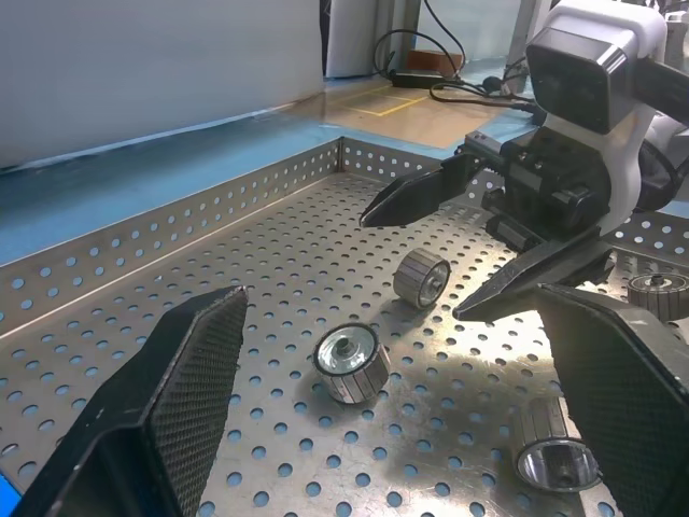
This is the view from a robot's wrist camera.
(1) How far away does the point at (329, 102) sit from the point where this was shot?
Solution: 31.1 in
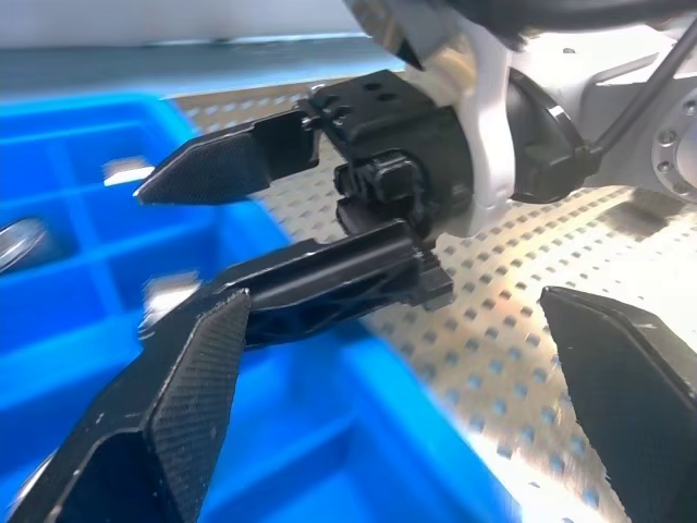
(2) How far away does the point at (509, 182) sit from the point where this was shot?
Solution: 5.2 in
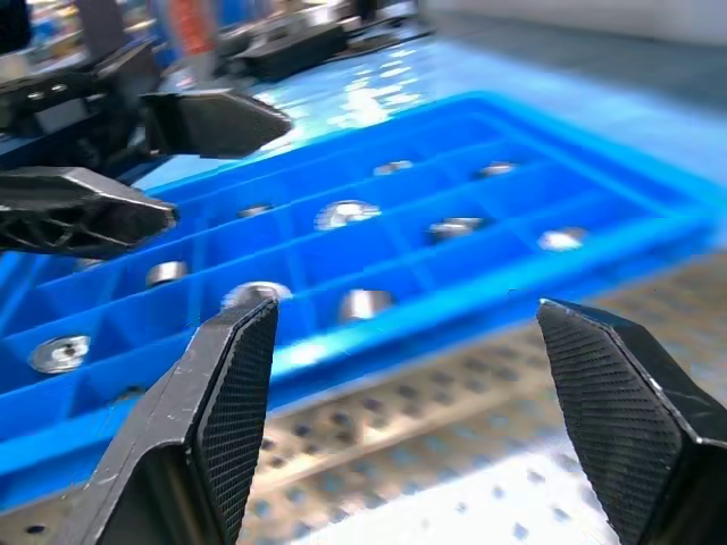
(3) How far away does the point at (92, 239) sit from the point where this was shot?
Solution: 5.2 in
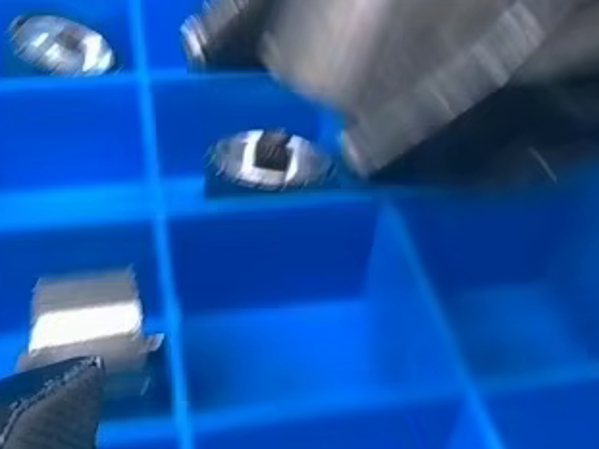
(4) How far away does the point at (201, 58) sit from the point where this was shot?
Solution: 5.0 in
